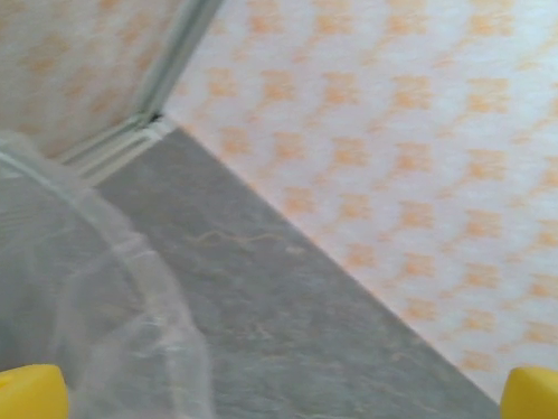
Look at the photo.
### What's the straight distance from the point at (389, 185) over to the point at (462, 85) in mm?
roughly 173 millimetres

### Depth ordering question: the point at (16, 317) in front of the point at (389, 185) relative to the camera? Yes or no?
yes

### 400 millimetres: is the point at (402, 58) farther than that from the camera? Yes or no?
yes

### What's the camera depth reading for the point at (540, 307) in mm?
Close to 675 millimetres.

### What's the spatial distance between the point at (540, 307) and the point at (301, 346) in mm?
That's roughly 383 millimetres.

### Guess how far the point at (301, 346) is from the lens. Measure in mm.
606 millimetres or so.

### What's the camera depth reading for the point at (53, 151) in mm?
The camera is 592 millimetres from the point at (53, 151).

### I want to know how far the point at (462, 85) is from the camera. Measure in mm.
Roughly 560 millimetres.

